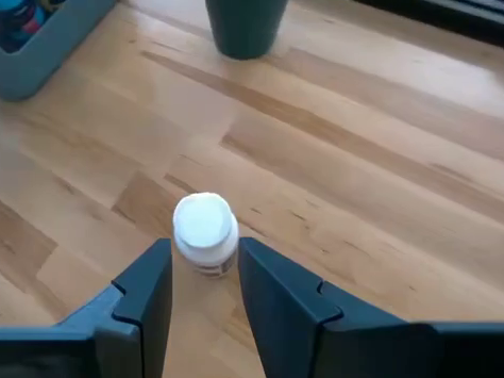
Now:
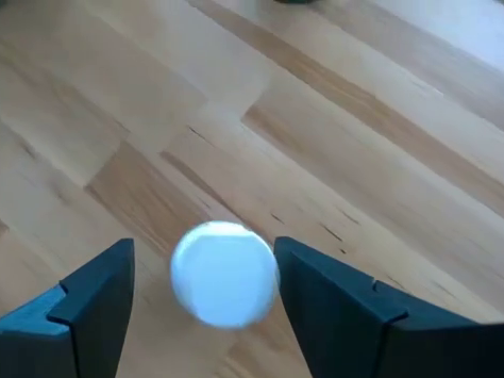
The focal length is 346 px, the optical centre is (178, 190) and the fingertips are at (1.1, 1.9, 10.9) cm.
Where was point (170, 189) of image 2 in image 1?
[174, 200]
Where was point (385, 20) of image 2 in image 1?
[316, 62]
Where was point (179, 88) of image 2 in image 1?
[171, 129]
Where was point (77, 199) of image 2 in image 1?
[106, 217]
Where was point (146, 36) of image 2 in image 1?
[143, 96]
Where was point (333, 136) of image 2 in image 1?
[289, 147]
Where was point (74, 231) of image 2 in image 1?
[108, 241]
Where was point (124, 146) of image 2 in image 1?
[138, 175]
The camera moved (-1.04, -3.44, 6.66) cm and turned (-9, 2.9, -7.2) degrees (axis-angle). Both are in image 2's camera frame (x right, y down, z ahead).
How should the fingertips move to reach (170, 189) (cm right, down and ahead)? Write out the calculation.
In image 1: (174, 200)
Lens distortion: small
With the camera's turn undone = (174, 200) rotated by (9, -2.9, 7.2) degrees = (159, 144)
Parallax in y = 144 − 189 = -45 px
Pixels from centre = 144 − 190 = -46 px
Depth = (focal length × move down − pixels from centre × move ahead) / parallax = (346 × (-3.44) − (-46) × 6.66) / (-45) = (-1190.24 − (-306.36)) / (-45) = -883.88 / (-45) = 19.6 cm
Right of the camera = (x − centre x) × depth / focal length = (170 − 178) × 19.6 / 346 = -0.5 cm
Down from the camera = (y − centre y) × depth / focal length = (189 − 190) × 19.6 / 346 = -0.1 cm
From the fingertips = (right, down, depth) − fingertips = (-0.5, -0.1, 19.6) − (1.1, 1.9, 10.9) = (-1.6, -2.0, 8.7) cm
Between the fingers? no
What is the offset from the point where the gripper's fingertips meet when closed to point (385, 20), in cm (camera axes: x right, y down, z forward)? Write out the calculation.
In image 1: (316, 62)
Lens distortion: small
With the camera's turn undone = (316, 62) rotated by (9, -2.9, 7.2) degrees = (324, 18)
Parallax in x = 324 − 385 = -61 px
Pixels from centre = 324 − 178 = 146 px
Depth = (focal length × move right − pixels from centre × move ahead) / parallax = (346 × (-1.04) − 146 × 6.66) / (-61) = (-359.84 − 972.36) / (-61) = -1332.2 / (-61) = 21.8 cm
Right of the camera ≈ 13.2 cm
Down from the camera ≈ -10.8 cm
From the fingertips = (right, down, depth) − fingertips = (13.2, -10.8, 21.8) − (1.1, 1.9, 10.9) = (12.1, -12.7, 10.9) cm
Between the fingers? no
